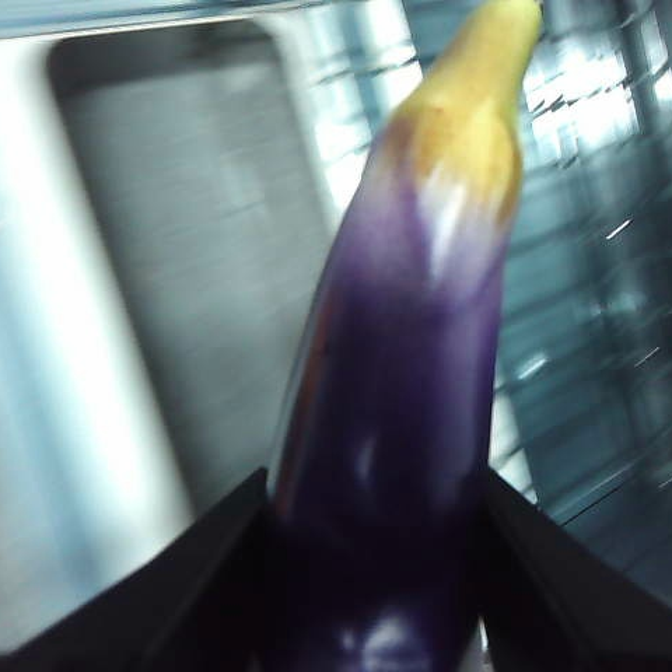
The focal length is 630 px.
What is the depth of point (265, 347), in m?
0.261
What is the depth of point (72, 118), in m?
0.229
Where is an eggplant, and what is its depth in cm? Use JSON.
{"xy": [395, 408], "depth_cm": 8.6}
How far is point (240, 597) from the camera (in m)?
0.092
